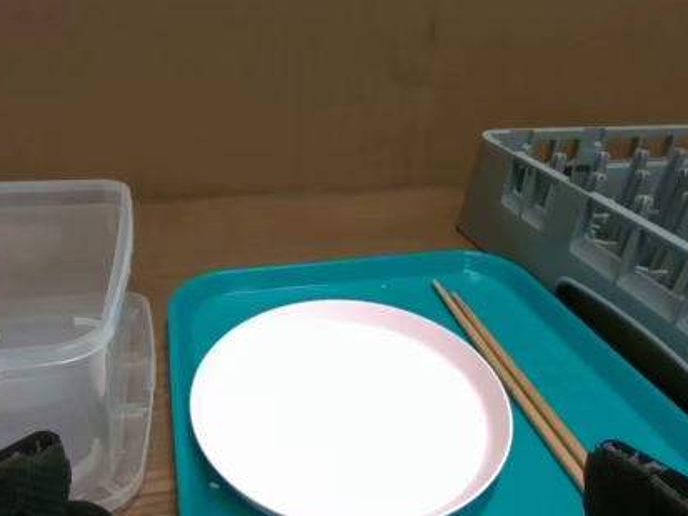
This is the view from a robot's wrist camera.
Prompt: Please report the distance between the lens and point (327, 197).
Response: I'd say 63.2 cm.

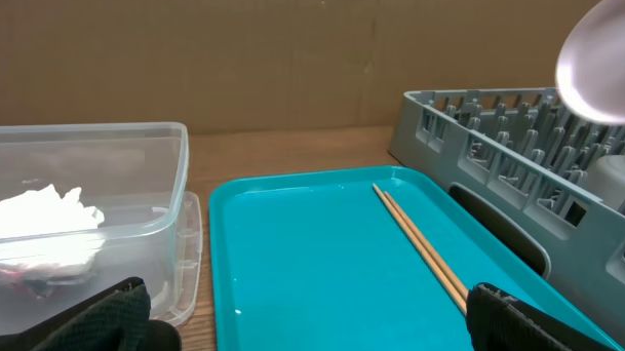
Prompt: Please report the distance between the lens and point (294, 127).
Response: I'd say 63.4 cm.

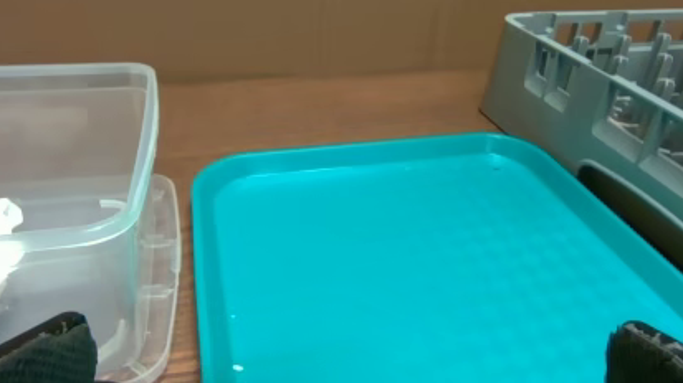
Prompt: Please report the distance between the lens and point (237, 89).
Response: I'd say 58.4 cm.

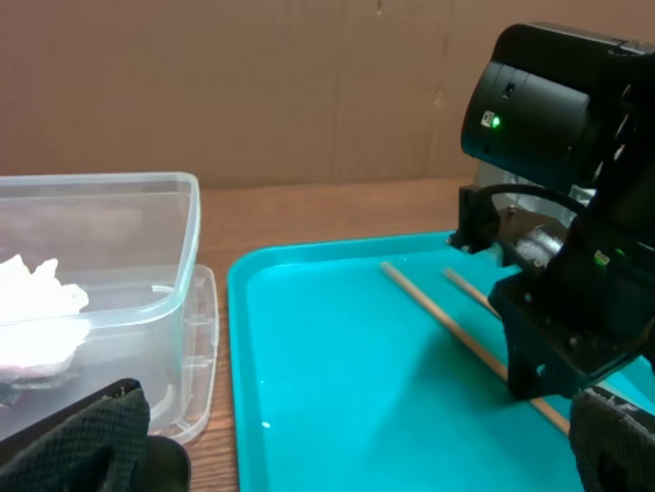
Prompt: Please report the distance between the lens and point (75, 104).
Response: I'd say 52.7 cm.

